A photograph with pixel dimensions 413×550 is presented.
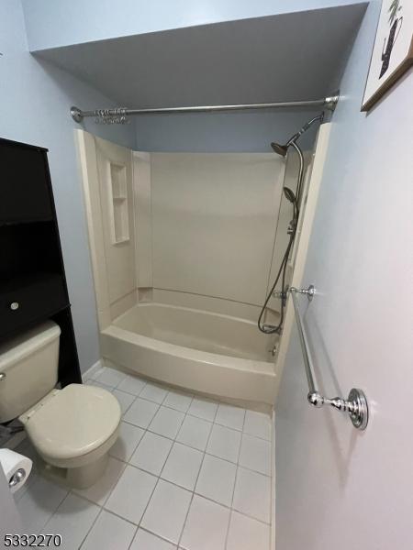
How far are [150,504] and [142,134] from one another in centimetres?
279

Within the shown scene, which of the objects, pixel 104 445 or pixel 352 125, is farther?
pixel 104 445

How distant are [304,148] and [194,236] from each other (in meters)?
1.21

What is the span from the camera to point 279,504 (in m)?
1.04

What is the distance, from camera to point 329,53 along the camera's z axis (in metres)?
1.04

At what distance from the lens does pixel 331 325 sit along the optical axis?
0.68 m

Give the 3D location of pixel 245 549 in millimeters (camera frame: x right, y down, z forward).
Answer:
(179, 1261, 1003)

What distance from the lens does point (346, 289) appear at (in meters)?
0.61

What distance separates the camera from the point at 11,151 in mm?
935

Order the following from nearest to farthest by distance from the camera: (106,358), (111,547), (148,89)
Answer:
(111,547) → (148,89) → (106,358)

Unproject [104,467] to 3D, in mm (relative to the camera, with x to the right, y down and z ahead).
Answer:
(-579, 1088, 1237)

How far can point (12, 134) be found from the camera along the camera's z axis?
1143 mm

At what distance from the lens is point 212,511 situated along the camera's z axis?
1.12 m

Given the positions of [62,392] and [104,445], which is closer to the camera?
[104,445]

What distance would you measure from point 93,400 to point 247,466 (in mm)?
1001

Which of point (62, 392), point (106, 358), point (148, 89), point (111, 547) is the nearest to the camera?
point (111, 547)

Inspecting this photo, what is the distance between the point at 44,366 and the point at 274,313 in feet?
5.77

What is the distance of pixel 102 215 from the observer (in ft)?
5.66

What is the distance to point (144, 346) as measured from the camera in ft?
5.52

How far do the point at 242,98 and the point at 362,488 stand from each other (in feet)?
6.58

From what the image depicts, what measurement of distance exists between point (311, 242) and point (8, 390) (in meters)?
1.71

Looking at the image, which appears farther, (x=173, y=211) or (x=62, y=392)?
(x=173, y=211)

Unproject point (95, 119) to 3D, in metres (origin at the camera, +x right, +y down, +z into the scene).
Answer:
(-0.79, -1.11, 1.56)
